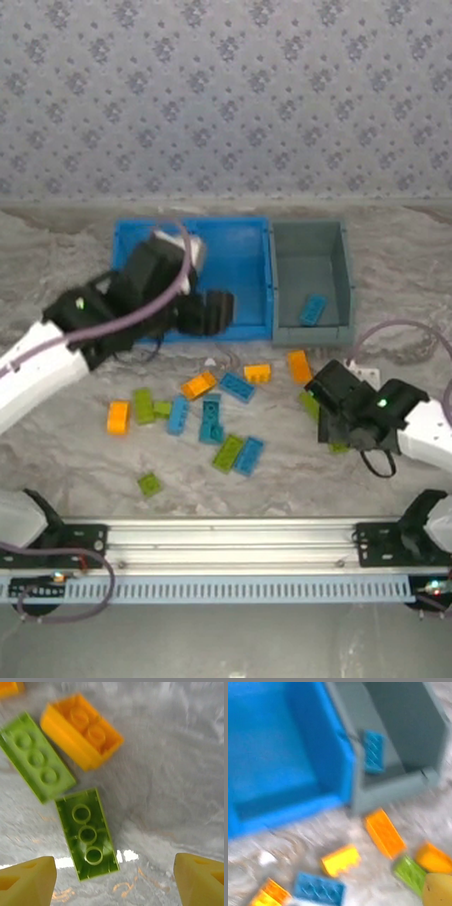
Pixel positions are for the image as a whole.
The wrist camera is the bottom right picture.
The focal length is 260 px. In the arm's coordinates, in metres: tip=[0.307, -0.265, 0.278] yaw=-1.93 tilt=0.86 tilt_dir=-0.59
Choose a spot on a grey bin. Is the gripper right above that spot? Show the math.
Grey bin: pixel (412, 720)
Where the gripper would land: (272, 892)
Offset right in the image ~ 0.189 m
Offset up in the image ~ 0.242 m
Image right, in the arm's axes = (cos(yaw), sin(yaw)) = (cos(-1.93), sin(-1.93)) = (-0.352, -0.936)
Image up, in the arm's axes = (-sin(yaw), cos(yaw)) = (0.936, -0.352)
Move = offset right * image right + offset up * image up = 0.189 * (-0.352, -0.936) + 0.242 * (0.936, -0.352) = (0.160, -0.262) m
New position = tip + move = (0.307, -0.265) + (0.160, -0.262) = (0.467, -0.527) m
Distance to move = sqrt(0.160**2 + (-0.262)**2) = 0.307 m
Lined up (within 0.02 m)? 0.307 >= 0.02, so no
